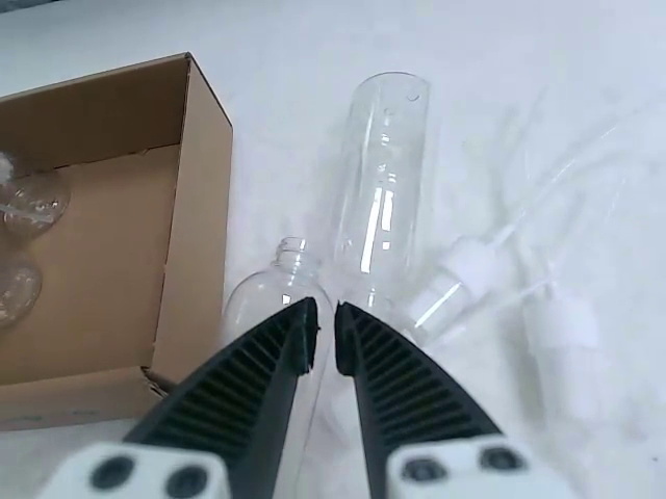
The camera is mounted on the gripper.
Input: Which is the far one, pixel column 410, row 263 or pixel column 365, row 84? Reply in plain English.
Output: Pixel column 365, row 84 lies farther out.
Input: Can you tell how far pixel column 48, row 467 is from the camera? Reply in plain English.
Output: It's 188 millimeters away.
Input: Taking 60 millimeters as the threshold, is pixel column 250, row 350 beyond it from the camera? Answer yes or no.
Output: Yes.
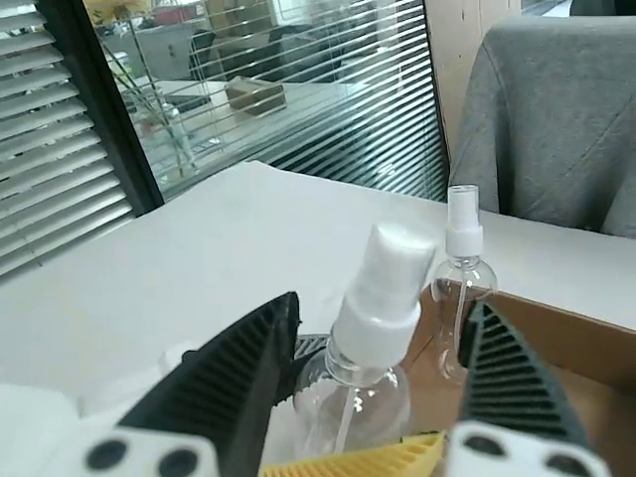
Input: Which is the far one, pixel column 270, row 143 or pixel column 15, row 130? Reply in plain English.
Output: Pixel column 270, row 143 lies farther out.
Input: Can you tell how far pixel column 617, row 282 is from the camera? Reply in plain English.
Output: It's 453 millimeters away.
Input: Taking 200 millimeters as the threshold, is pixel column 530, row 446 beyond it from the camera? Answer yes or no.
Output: No.
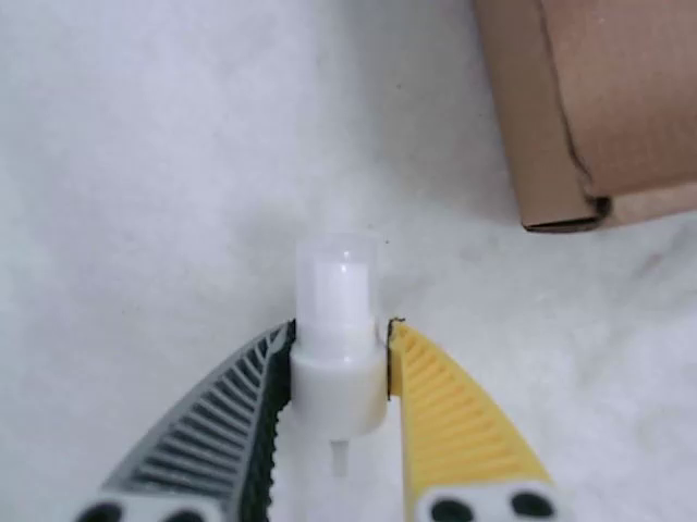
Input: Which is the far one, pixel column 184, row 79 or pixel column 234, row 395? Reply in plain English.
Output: Pixel column 184, row 79 lies farther out.
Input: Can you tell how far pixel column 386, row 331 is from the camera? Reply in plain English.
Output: It's 140 millimeters away.
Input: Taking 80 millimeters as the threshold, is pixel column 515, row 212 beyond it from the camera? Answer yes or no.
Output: Yes.
